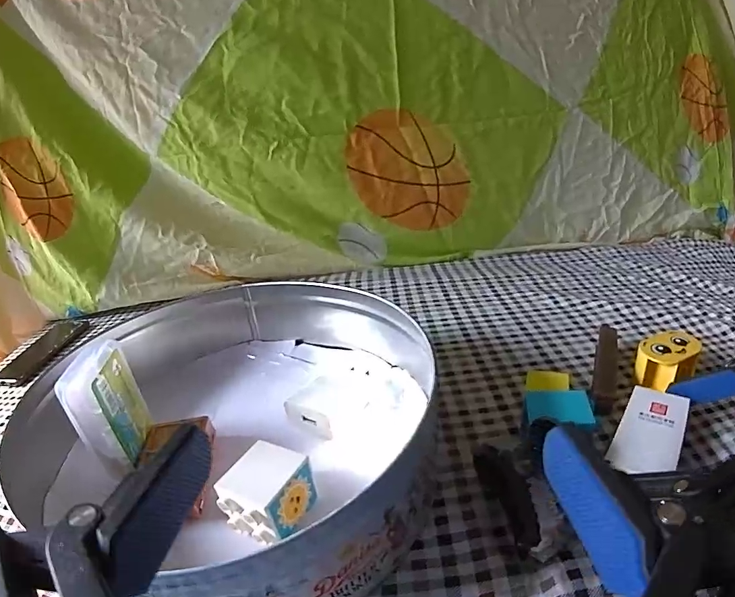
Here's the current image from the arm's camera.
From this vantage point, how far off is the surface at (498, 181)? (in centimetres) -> About 50.1 centimetres.
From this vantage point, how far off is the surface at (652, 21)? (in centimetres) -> About 41.9 centimetres.
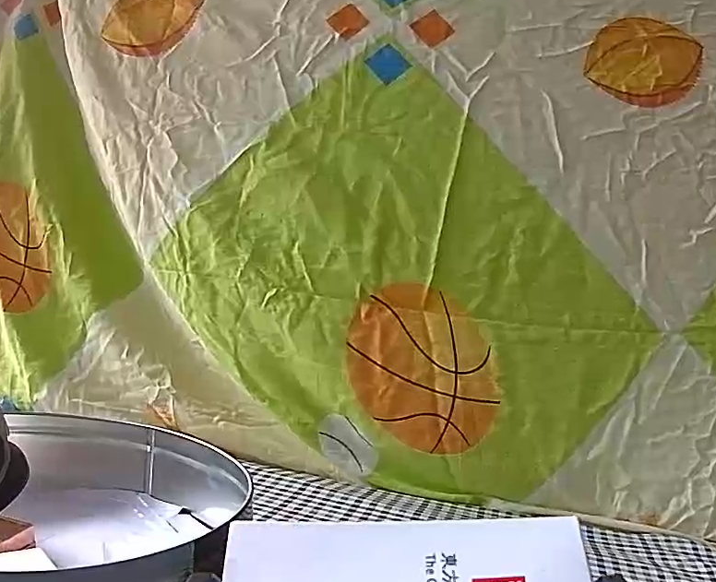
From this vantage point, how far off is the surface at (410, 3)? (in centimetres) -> About 56.8 centimetres.
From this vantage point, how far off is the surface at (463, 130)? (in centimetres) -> About 54.5 centimetres.
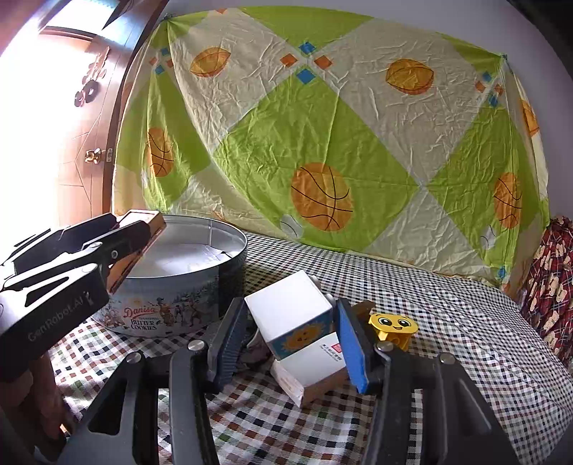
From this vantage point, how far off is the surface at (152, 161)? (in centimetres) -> About 55.2 centimetres.
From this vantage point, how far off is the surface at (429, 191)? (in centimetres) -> About 44.0 centimetres.
